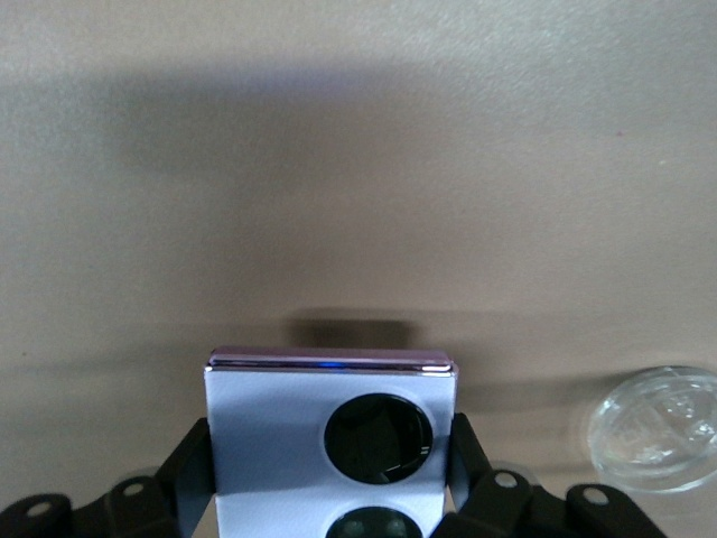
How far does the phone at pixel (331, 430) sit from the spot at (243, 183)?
~0.081 m
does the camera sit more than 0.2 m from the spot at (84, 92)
no
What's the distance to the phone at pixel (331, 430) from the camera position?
~0.132 m
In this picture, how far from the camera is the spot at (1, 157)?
~0.133 m
